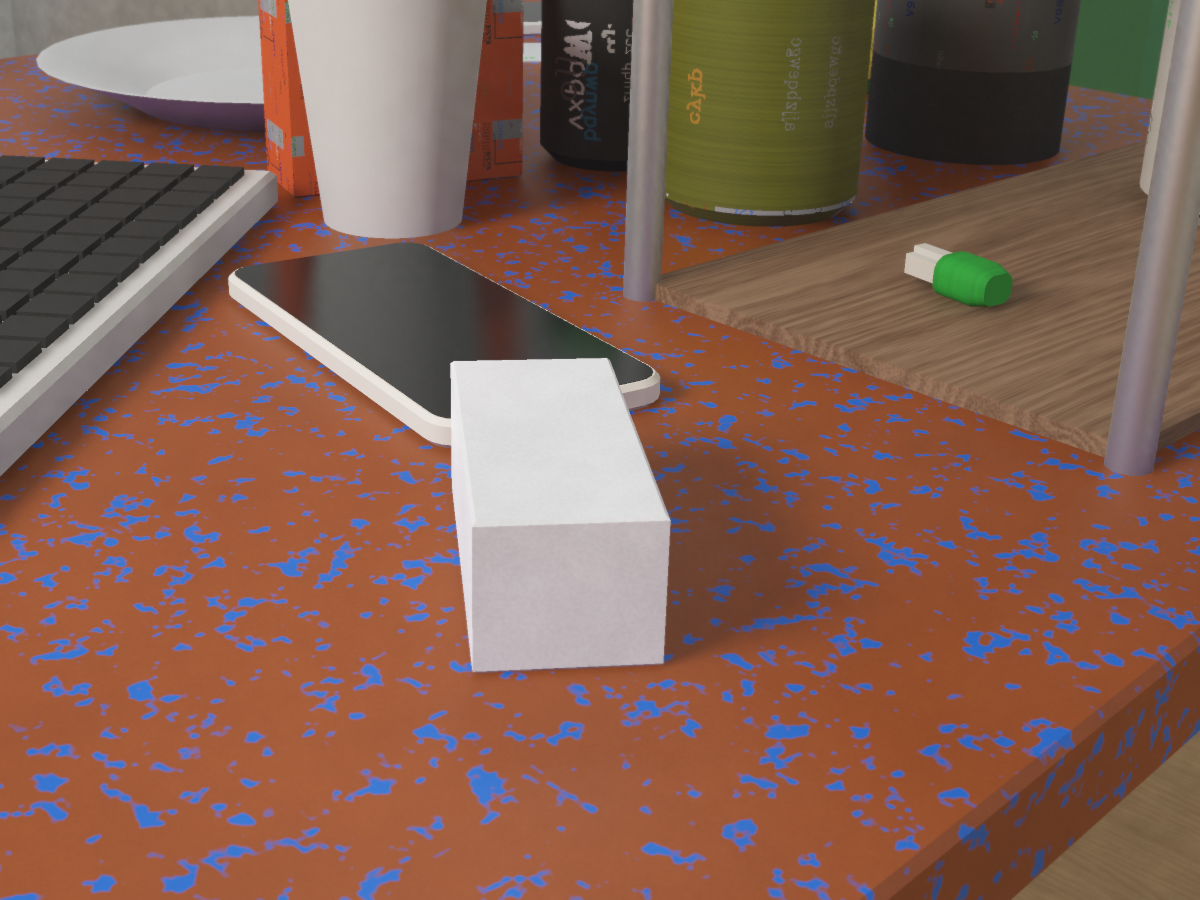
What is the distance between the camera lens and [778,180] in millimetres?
602

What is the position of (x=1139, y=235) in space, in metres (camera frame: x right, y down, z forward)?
(0.197, -0.078, 0.599)

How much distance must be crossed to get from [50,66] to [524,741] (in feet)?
1.820

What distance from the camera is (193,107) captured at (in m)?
0.698

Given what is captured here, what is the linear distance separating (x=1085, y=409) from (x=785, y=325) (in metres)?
0.097

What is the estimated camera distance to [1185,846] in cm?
153.6

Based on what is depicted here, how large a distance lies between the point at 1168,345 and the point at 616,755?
0.626ft

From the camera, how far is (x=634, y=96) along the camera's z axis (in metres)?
0.507

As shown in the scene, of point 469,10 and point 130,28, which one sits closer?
point 469,10

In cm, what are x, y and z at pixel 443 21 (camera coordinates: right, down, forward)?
(-5.3, -14.5, 55.6)

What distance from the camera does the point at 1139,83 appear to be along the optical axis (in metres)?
2.759

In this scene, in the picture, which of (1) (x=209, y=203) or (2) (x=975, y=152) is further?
(2) (x=975, y=152)

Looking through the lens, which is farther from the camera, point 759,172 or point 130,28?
point 130,28

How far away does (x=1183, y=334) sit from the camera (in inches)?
19.68

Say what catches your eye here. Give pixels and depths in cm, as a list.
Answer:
- plug [960,275]: 51.4 cm
- phone [416,326]: 47.9 cm

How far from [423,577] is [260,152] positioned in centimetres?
39.0

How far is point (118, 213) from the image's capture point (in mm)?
547

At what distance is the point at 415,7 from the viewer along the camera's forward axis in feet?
1.798
